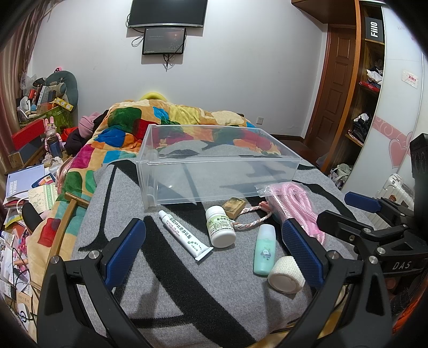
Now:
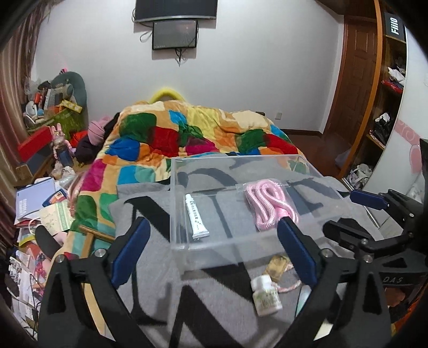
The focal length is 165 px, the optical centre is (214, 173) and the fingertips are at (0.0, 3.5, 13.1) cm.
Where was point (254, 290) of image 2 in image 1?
[208, 218]
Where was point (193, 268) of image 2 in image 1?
[156, 204]
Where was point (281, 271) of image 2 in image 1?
[236, 208]
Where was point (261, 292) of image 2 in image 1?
[213, 217]
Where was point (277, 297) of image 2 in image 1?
[229, 223]
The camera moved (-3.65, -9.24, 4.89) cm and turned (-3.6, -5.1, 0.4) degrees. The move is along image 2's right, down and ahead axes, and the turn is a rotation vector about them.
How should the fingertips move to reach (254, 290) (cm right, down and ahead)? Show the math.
Same point in image 1: (208, 218)
Lens distortion: too large to triangulate
Estimated depth ~ 15.1 cm
Right of the camera ~ 4.7 cm
Down from the camera ~ 13.6 cm
From the fingertips = (right, down, depth) - fingertips = (4.7, 13.6, 15.1) - (0.0, 3.5, 13.1) = (4.7, 10.1, 2.0) cm
Between the fingers? no
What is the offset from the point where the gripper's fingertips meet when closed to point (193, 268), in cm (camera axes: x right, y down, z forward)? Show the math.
Same point in image 1: (156, 204)
Lens distortion: too large to triangulate
Estimated depth ~ 18.2 cm
Right of the camera ~ -2.6 cm
Down from the camera ~ 12.1 cm
From the fingertips = (right, down, depth) - fingertips = (-2.6, 12.1, 18.2) - (0.0, 3.5, 13.1) = (-2.6, 8.6, 5.1) cm
Between the fingers? no
